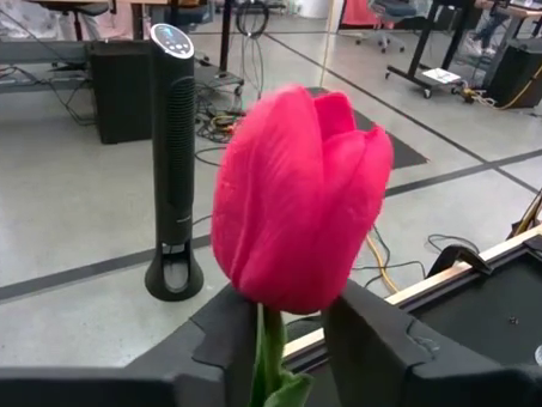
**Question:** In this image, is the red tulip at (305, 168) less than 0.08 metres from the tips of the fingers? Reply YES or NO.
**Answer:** YES

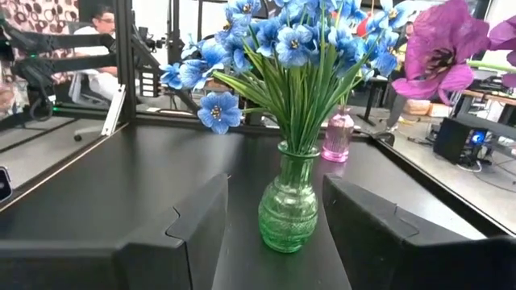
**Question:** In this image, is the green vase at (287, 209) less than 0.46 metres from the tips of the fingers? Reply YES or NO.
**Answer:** YES

